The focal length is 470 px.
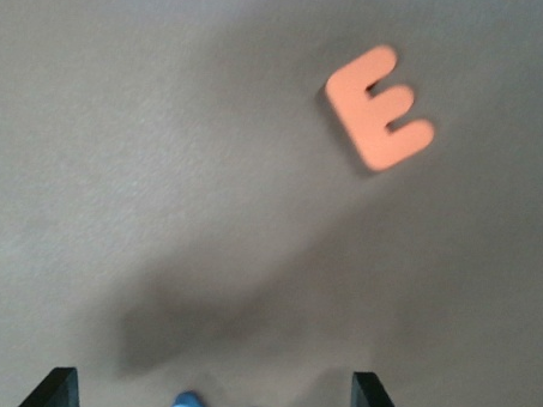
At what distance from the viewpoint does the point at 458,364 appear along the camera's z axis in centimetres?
15.7

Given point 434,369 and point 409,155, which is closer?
point 409,155

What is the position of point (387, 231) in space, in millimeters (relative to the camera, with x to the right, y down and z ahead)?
(37, 9, 149)

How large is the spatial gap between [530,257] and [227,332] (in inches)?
3.95

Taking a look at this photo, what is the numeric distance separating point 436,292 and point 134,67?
0.392 ft

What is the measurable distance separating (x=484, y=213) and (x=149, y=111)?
0.358ft

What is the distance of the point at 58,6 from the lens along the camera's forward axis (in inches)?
5.52

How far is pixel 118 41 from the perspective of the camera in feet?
0.464

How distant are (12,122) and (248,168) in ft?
0.259

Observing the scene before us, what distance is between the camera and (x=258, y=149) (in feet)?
0.479

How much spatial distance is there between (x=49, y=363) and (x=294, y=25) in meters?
0.144

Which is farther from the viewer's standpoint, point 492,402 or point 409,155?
point 492,402

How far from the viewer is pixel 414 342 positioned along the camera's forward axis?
156 millimetres

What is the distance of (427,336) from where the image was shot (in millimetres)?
155

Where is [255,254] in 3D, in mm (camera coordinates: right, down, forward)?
(-5, 17, 152)

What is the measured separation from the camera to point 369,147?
0.448ft

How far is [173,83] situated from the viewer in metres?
0.143

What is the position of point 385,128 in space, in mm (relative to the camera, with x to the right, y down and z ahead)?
(32, -21, 136)

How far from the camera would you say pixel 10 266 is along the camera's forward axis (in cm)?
15.7

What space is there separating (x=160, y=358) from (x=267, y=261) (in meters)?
0.053
